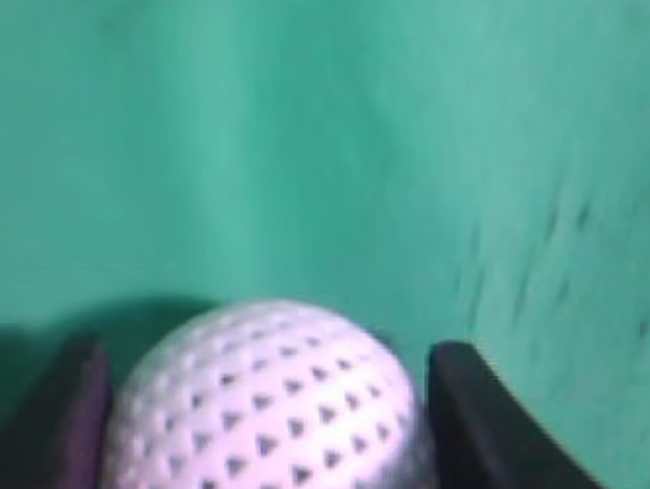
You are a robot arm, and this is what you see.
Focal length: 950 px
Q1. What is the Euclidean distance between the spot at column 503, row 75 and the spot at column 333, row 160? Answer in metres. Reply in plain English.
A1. The distance from the spot at column 503, row 75 to the spot at column 333, row 160 is 0.027 m.

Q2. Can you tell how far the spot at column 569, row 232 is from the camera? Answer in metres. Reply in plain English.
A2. The camera sees the spot at column 569, row 232 at a depth of 0.142 m.

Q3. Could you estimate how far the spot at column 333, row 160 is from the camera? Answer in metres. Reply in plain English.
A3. The z-distance from the camera to the spot at column 333, row 160 is 0.139 m.

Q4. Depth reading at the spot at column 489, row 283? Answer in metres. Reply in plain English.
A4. The camera sees the spot at column 489, row 283 at a depth of 0.144 m.

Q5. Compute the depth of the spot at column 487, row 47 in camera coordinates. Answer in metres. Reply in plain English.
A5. From the lens, the spot at column 487, row 47 is about 0.134 m away.

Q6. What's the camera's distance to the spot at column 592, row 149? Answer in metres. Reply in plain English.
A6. Seen from the camera, the spot at column 592, row 149 lies at a depth of 0.139 m.

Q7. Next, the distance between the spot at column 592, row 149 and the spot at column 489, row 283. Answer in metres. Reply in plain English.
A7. The segment joining the spot at column 592, row 149 and the spot at column 489, row 283 has a length of 0.025 m.

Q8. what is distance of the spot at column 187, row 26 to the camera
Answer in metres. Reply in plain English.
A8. The estimated depth of the spot at column 187, row 26 from the camera is 0.134 m.

